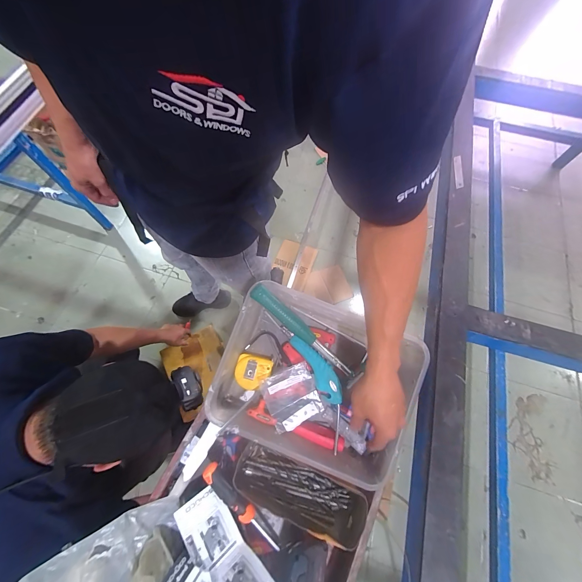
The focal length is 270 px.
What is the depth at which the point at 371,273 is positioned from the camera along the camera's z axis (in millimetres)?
359

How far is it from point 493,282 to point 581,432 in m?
0.752

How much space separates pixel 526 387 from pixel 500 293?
1.458 feet

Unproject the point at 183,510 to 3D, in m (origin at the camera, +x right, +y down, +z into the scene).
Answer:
(-0.177, 0.360, 0.436)

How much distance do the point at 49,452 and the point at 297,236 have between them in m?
1.290

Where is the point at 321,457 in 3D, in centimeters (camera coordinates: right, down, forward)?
(5.6, 30.2, 48.1)

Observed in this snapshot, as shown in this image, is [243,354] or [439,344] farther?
[243,354]

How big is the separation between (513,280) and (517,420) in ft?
2.501

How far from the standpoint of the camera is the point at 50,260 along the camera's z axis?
137.7 cm

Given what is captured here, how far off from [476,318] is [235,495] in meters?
0.524

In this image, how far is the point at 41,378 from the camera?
1.785 ft

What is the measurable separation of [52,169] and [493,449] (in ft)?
6.699

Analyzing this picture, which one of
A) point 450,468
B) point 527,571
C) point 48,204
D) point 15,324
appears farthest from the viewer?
point 48,204

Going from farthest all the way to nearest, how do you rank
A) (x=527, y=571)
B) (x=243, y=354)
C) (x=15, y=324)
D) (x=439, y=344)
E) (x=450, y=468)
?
(x=15, y=324), (x=527, y=571), (x=243, y=354), (x=439, y=344), (x=450, y=468)

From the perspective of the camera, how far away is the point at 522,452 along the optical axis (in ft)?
3.691

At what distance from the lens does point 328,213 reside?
4.996 ft

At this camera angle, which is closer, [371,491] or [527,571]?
[371,491]

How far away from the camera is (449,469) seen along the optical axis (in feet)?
1.292

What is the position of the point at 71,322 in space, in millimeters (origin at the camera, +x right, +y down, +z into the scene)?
(-1040, 149, 1260)

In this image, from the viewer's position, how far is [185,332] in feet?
3.726

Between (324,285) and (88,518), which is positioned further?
(324,285)

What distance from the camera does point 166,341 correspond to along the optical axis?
3.397ft

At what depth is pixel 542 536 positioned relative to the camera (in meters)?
1.025
